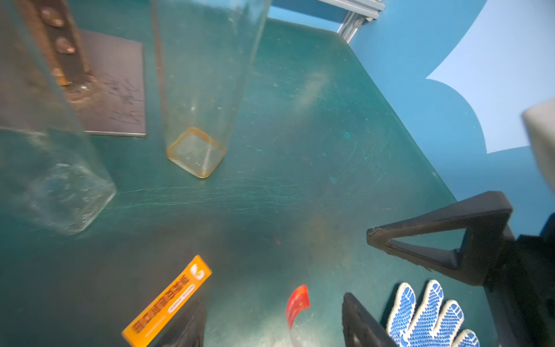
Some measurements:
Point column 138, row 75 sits 0.234 meters from the camera.
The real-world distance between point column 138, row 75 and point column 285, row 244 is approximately 0.259 meters.
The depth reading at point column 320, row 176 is 0.293 meters.
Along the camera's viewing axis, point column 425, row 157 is 0.457 meters out.
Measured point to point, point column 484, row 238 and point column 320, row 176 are 0.191 meters apart.
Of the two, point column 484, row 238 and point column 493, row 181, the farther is point column 493, row 181.
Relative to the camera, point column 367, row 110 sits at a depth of 0.431 meters.
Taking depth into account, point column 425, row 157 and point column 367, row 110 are 0.177 meters apart.
